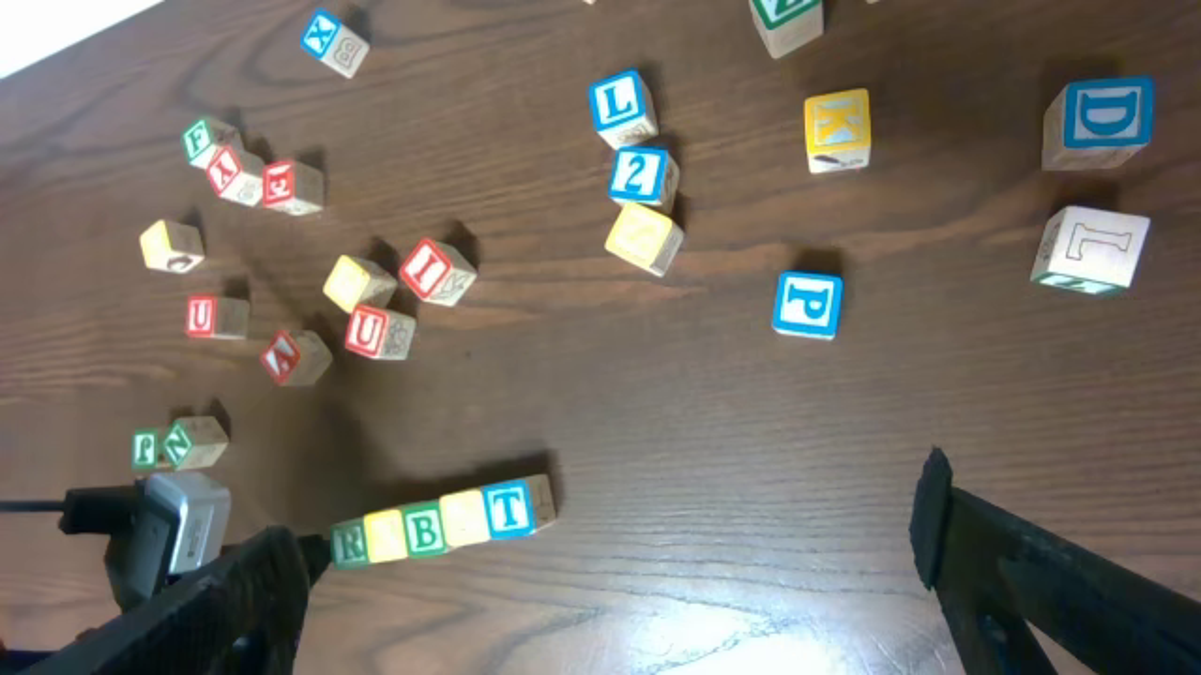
If you subtract the horizontal image position of the blue-framed cube at 807,312 from that of the yellow block at 381,524, measured from the left edge, is the result positive? No.
Turn the photo upside down with a half-turn. Is the yellow block at 381,524 then to the right or left of the yellow cube at 644,242? Right.
